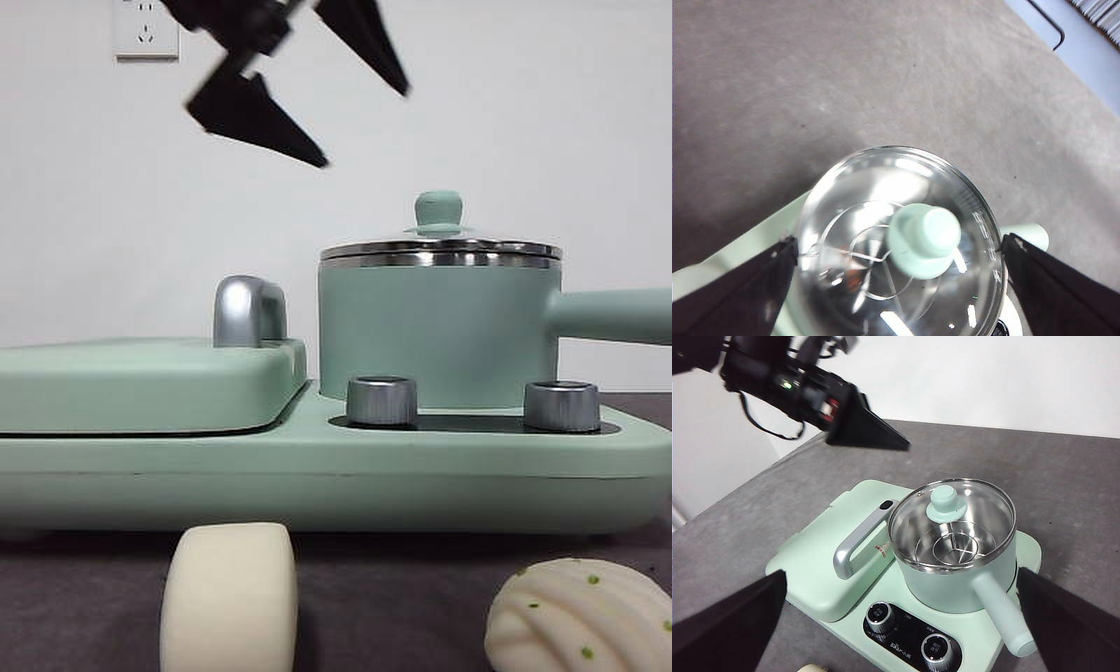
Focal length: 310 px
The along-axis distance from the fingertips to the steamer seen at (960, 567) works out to 18.2 centimeters.
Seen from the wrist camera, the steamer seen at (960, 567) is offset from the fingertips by 6.1 centimeters to the right.
